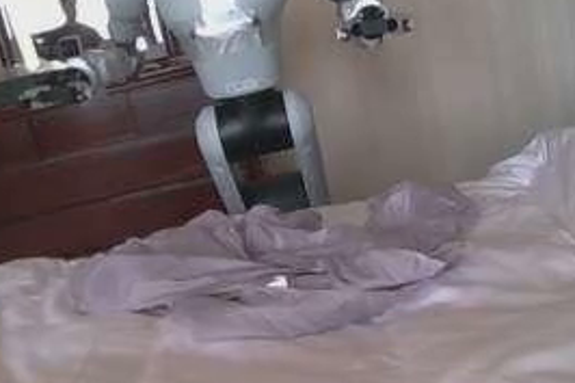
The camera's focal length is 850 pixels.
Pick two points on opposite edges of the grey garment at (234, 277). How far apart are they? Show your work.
Physical size: about 57.9 cm
Edge pixels: (69, 303), (454, 243)
Size in the image = sqrt((454 - 69)^2 + (303 - 243)^2) = 390 px
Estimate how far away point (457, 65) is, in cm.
343.3
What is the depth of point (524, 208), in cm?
135.1
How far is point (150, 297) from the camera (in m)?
1.183
